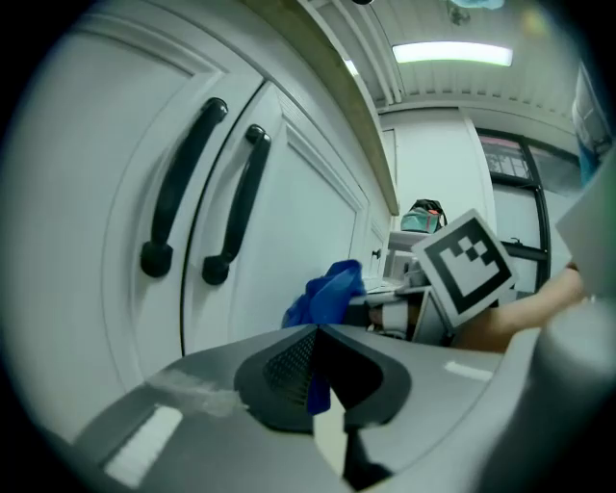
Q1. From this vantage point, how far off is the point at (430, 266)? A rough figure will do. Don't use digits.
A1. nine centimetres

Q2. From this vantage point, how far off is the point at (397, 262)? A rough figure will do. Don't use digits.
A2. one hundred sixteen centimetres

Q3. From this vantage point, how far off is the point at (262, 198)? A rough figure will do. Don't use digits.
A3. eleven centimetres

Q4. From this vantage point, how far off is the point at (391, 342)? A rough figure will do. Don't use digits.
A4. seven centimetres

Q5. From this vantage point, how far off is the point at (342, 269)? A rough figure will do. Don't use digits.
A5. sixteen centimetres

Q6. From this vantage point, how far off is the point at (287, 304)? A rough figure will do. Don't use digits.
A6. fifteen centimetres

